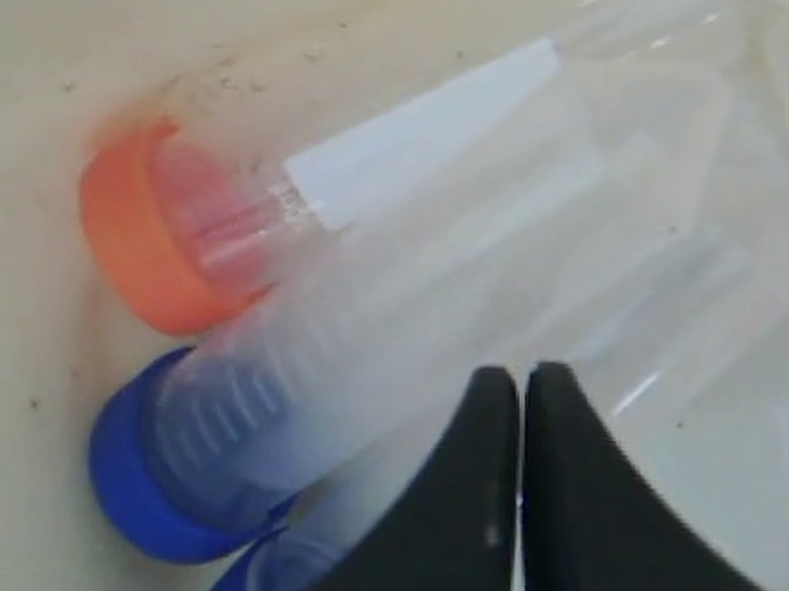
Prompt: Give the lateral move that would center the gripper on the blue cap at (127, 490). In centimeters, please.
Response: Left by 6.1 centimeters.

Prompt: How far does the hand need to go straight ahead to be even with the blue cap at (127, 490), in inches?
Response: 0.5 inches.

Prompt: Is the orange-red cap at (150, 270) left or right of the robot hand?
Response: Left.

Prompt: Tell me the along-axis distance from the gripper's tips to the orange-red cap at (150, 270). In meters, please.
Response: 0.023 meters.

